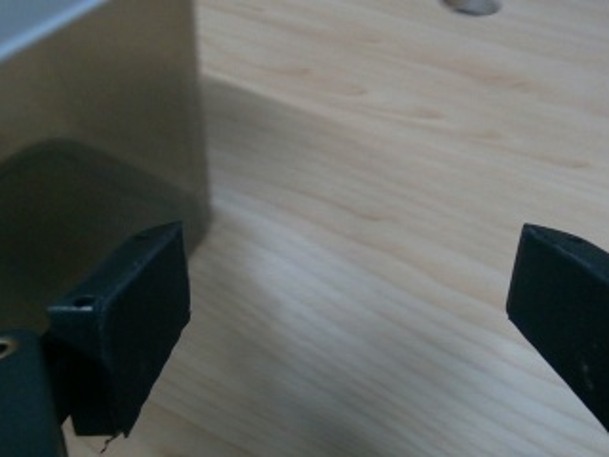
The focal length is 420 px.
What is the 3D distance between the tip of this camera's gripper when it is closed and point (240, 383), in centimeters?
7.3

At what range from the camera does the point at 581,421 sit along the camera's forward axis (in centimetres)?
14.7

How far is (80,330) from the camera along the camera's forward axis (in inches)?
2.39

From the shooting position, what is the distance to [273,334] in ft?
0.541

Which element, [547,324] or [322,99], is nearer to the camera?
[547,324]

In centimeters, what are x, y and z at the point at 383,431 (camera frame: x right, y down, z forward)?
(2.8, 7.1, 14.4)

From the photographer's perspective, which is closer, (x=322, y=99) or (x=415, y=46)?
(x=322, y=99)

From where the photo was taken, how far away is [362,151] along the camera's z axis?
0.231 meters

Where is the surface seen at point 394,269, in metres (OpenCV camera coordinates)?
(0.040, 0.018, 0.184)

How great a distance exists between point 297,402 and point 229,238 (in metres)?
0.079

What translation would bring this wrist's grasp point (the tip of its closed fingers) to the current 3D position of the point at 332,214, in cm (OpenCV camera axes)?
(0.4, -1.3, 9.1)

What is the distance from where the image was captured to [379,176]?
0.219 m

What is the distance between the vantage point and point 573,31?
1.051 feet

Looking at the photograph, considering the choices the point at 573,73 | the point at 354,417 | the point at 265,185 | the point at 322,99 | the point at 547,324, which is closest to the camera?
the point at 547,324

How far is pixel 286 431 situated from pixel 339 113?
18.0cm

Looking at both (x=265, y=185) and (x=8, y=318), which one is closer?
(x=8, y=318)

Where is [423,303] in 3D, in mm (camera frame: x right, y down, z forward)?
(50, 32, 174)

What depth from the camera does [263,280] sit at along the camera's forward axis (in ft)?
0.589

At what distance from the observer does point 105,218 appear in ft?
0.639

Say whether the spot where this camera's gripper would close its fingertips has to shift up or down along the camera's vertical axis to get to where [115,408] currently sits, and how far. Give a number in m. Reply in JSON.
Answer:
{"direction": "down", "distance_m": 0.021}

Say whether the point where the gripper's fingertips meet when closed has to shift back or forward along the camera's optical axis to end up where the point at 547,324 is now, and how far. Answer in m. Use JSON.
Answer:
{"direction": "back", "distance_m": 0.033}

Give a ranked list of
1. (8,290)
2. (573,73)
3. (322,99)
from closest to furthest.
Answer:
(8,290) < (322,99) < (573,73)

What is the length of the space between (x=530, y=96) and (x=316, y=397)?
236 millimetres

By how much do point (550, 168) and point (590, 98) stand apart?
8.4 cm

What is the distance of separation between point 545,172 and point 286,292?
0.518 ft

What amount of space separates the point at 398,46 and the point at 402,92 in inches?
2.26

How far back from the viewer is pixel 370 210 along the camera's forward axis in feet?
0.673
